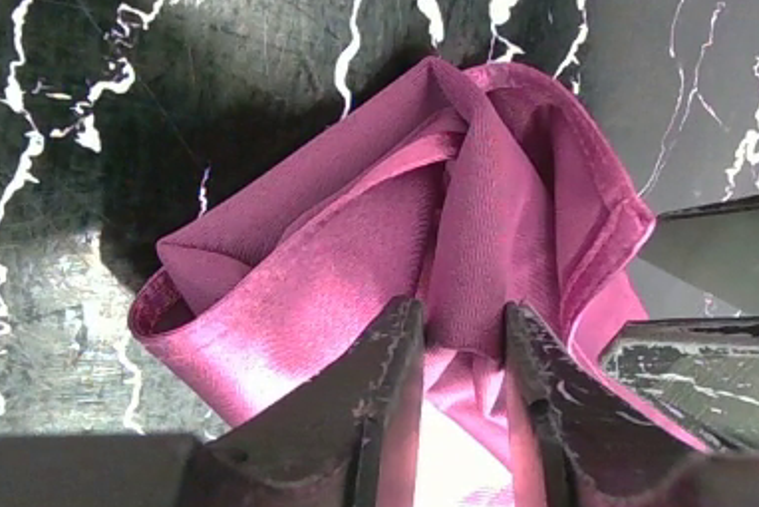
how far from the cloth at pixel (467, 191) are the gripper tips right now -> approximately 2.4 centimeters
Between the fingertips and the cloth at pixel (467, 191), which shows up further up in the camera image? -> the cloth at pixel (467, 191)
